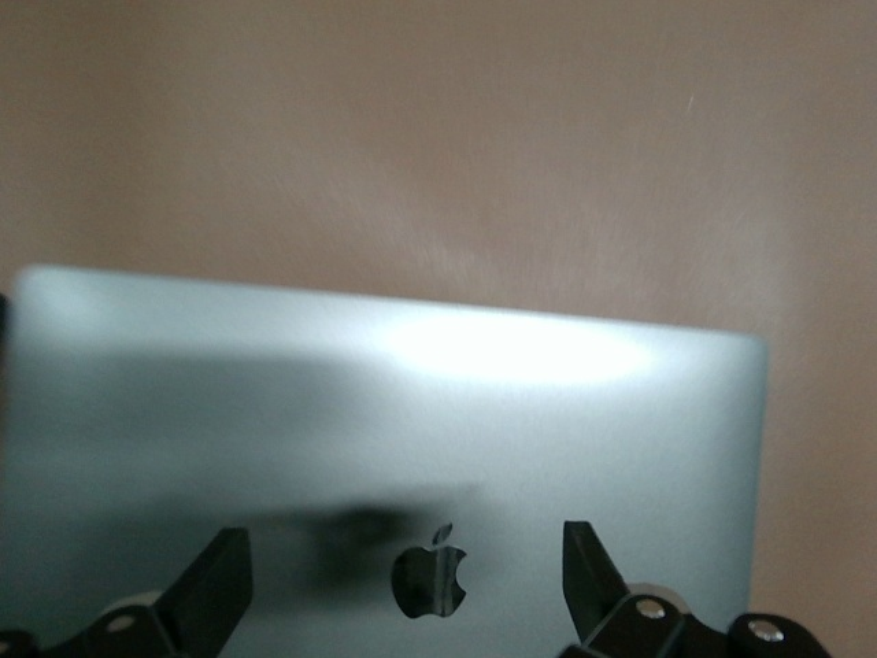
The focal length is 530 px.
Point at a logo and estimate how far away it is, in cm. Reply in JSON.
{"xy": [428, 588], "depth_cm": 21.0}
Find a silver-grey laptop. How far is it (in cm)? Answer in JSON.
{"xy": [354, 428], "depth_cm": 20.5}
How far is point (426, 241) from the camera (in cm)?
21.6
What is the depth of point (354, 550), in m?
0.205
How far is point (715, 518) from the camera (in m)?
0.239
